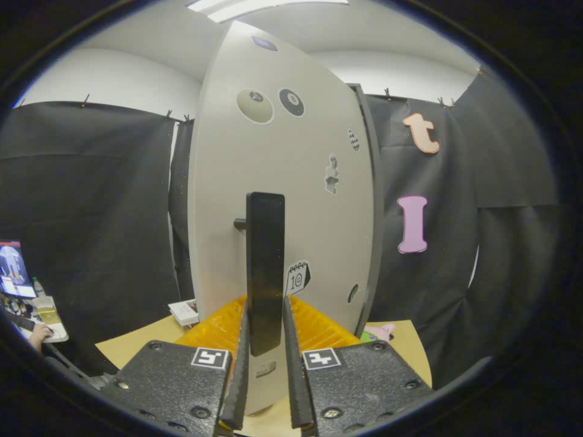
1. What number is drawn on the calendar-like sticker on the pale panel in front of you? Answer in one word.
10
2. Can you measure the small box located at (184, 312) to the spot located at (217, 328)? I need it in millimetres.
756 mm
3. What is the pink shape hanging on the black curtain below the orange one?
A letter I
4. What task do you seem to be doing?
You seem to be holding a slim black object upright between your gripper fingers in front of a pale panel with stickers on it.
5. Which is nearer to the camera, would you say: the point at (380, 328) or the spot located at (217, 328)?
The spot located at (217, 328)
